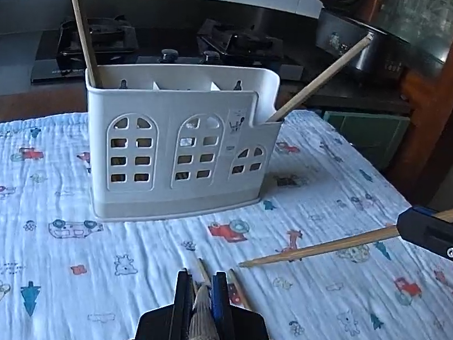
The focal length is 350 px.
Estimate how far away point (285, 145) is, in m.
0.525
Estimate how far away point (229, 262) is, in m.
0.321
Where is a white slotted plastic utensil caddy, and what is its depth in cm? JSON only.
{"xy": [178, 143], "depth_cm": 30.5}
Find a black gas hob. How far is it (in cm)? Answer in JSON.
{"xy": [116, 39], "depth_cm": 78.7}
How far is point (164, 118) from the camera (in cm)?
28.4
